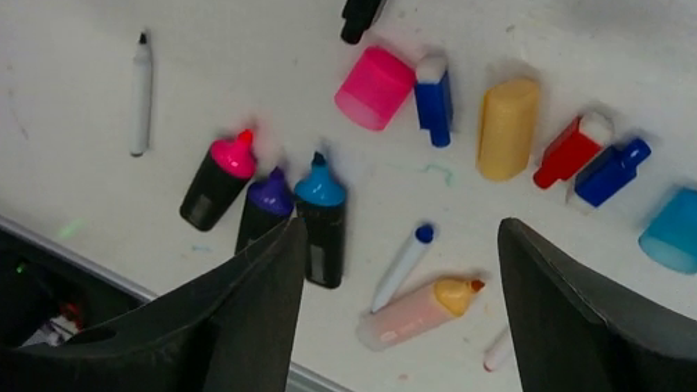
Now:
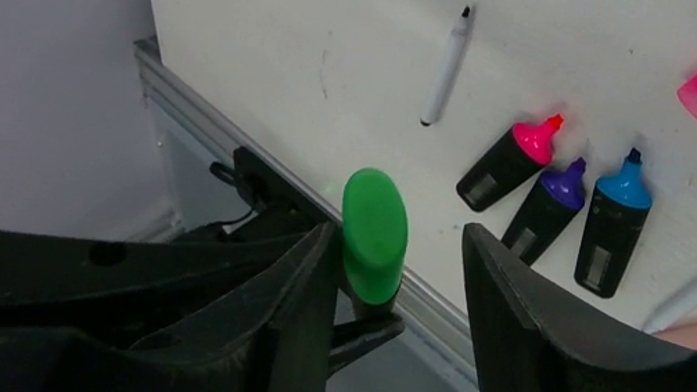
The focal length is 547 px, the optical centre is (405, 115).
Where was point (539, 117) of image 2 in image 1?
[236, 131]
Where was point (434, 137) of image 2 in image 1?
[148, 167]
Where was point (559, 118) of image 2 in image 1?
[248, 132]
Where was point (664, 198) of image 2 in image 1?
[356, 190]
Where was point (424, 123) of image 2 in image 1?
[135, 155]
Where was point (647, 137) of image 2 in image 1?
[328, 139]
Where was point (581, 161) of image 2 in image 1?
[277, 170]
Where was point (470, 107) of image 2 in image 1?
[173, 130]
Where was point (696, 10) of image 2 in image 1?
[333, 21]
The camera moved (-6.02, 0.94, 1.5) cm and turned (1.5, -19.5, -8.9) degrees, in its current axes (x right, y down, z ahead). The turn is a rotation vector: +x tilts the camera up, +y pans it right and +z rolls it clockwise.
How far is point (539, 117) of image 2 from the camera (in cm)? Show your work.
In image 1: (236, 131)
Lens distortion: small
With the camera's turn undone = (236, 131) rotated by (-1.5, 19.5, 8.9) degrees = (425, 133)
Shift in x = 425 - 539 = -114 px
Pixels from centre = 425 - 405 = 20 px
Depth = (focal length × move right - pixels from centre × move ahead) / shift = (547 × (-6.02) - 20 × 1.5) / (-114) = (-3292.94 - 30) / (-114) = -3322.94 / (-114) = 29.1 cm
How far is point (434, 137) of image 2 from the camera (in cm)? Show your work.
In image 1: (148, 167)
Lens distortion: small
With the camera's turn undone = (148, 167) rotated by (-1.5, 19.5, 8.9) degrees = (344, 153)
Shift in x = 344 - 434 = -90 px
Pixels from centre = 344 - 405 = -61 px
Depth = (focal length × move right - pixels from centre × move ahead) / shift = (547 × (-6.02) - (-61) × 1.5) / (-90) = (-3292.94 - (-91.5)) / (-90) = -3201.44 / (-90) = 35.6 cm
